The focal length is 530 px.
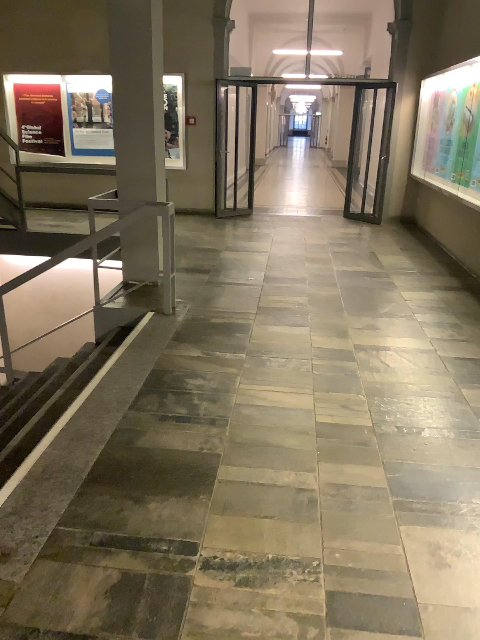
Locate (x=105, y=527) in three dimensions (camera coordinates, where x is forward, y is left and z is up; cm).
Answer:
(208, 52, -84)

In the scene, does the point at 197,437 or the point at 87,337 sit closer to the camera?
the point at 197,437

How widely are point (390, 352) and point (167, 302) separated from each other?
1846 mm

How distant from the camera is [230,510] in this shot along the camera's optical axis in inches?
86.7

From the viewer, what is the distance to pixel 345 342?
3.94 metres

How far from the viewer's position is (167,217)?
4.45 metres

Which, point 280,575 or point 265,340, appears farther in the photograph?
point 265,340

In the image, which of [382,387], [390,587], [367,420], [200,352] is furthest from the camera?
[200,352]

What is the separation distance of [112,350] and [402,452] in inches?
86.3

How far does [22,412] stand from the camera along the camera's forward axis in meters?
3.56

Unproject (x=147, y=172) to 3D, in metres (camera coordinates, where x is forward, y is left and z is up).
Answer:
(4.84, 0.83, 1.28)

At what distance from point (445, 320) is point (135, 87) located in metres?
3.34

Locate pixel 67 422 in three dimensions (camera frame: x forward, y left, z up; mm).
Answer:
(2807, 906, -579)

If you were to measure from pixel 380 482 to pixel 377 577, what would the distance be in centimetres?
56

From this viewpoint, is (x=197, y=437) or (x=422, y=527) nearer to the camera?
(x=422, y=527)

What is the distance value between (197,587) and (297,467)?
82 centimetres

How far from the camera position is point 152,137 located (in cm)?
479

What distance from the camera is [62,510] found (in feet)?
7.06

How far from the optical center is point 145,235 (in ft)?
14.5

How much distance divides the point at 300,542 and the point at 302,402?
1118 mm

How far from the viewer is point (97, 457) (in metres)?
2.51

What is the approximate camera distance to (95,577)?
1.85 meters

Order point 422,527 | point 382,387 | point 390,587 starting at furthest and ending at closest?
point 382,387
point 422,527
point 390,587
